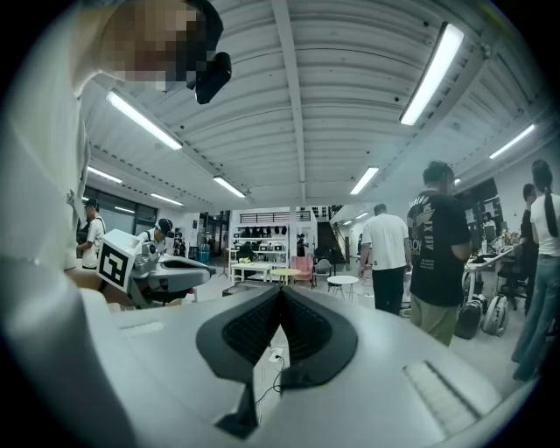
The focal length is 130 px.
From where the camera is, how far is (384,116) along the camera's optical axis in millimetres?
1246

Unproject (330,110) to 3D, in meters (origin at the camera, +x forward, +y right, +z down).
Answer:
(1.353, 0.631, -1.426)

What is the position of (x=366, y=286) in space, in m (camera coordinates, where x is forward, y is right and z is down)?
(3.065, 2.346, 1.824)

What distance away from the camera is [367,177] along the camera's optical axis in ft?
7.232

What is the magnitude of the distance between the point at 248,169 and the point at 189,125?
1528mm

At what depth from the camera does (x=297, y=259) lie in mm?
4163

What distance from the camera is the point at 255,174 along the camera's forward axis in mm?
3104

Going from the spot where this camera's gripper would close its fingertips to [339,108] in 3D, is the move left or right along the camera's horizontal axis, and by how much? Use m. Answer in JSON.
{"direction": "right", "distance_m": 0.750}

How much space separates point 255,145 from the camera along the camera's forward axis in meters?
2.088

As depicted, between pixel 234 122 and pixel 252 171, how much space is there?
138.5 cm

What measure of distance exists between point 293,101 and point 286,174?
2.014 m

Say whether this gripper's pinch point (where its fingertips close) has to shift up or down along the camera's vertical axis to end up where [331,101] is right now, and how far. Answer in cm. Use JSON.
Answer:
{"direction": "up", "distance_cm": 150.1}

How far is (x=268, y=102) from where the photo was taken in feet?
4.226

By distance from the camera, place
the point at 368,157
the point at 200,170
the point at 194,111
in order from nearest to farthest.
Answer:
1. the point at 194,111
2. the point at 368,157
3. the point at 200,170

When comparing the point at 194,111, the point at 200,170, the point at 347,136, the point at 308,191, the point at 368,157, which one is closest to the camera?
the point at 194,111

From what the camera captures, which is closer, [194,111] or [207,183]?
[194,111]

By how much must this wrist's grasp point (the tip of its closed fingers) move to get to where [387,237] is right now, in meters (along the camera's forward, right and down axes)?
(1.256, 1.307, 0.153)

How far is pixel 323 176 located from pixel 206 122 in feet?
8.976

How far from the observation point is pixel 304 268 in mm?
3904

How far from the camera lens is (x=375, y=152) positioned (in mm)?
2029

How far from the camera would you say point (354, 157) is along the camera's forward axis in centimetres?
226.3

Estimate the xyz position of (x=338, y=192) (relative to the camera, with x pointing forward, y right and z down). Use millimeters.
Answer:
(4104, 1872, -952)

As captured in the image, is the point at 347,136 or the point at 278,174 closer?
the point at 347,136

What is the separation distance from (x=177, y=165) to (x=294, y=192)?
3385mm

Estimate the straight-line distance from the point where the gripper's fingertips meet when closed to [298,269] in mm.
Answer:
4123

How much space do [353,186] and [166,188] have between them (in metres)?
5.913

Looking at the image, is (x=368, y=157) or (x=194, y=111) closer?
(x=194, y=111)
